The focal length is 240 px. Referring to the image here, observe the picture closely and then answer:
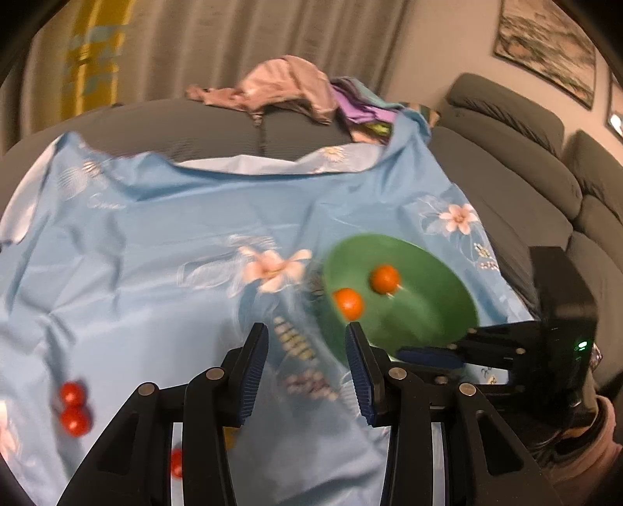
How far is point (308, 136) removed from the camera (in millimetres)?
554

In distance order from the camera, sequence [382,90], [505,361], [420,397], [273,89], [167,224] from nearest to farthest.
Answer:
[420,397]
[505,361]
[167,224]
[273,89]
[382,90]

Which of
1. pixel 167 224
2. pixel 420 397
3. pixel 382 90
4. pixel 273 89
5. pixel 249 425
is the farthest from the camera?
pixel 382 90

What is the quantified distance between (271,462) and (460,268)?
0.520 metres

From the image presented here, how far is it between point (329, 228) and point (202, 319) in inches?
11.27

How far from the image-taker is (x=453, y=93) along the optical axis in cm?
69.1

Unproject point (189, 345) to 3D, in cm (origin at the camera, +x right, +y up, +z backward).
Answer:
(-12.8, -8.4, -22.3)

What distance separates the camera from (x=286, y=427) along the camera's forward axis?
18.4 centimetres

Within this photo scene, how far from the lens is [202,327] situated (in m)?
0.244

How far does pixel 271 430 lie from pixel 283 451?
0.076 ft

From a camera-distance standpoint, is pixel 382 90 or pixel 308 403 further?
pixel 382 90

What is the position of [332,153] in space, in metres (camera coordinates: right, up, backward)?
(0.055, 0.282, -0.546)

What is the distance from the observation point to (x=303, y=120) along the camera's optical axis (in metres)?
0.543

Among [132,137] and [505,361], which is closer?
[505,361]

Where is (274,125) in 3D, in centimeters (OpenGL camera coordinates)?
(-8.9, 35.1, -51.6)

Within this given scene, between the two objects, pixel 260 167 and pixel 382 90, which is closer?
pixel 260 167

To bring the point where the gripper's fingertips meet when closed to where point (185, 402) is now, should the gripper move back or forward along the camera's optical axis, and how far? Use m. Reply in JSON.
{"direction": "back", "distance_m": 0.072}

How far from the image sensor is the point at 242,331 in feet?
0.835

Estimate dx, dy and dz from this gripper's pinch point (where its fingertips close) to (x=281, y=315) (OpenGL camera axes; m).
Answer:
(-0.030, -0.016, -0.116)

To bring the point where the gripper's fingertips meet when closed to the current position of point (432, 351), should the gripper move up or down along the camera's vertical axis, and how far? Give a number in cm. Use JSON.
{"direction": "down", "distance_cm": 3.4}

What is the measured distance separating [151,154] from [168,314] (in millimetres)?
326

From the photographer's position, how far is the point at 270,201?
0.470m

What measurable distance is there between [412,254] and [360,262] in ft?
0.278

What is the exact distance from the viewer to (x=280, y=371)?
21.9cm

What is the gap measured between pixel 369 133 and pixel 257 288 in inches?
23.97

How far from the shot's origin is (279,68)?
462 millimetres

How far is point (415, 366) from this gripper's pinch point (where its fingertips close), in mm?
97
